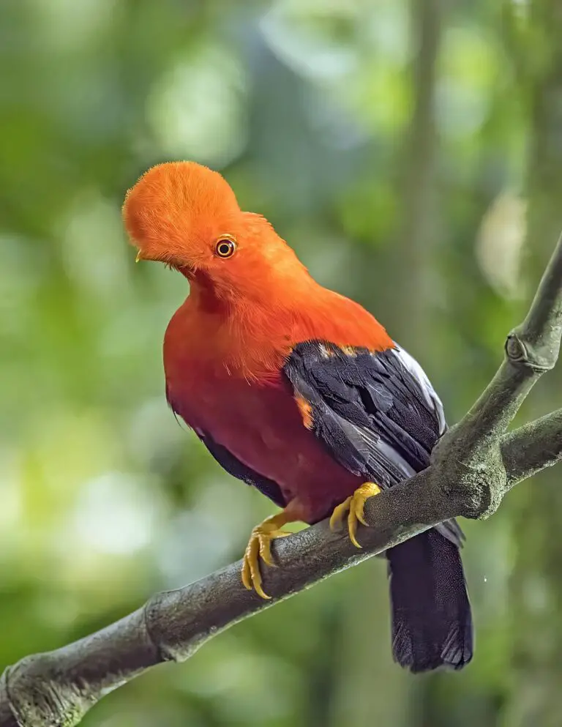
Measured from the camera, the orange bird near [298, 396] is 27.6 in away.
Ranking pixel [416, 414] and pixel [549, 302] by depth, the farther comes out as pixel [416, 414].
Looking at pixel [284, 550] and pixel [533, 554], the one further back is pixel [533, 554].
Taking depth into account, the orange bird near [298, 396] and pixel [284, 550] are 3.3 in apart.
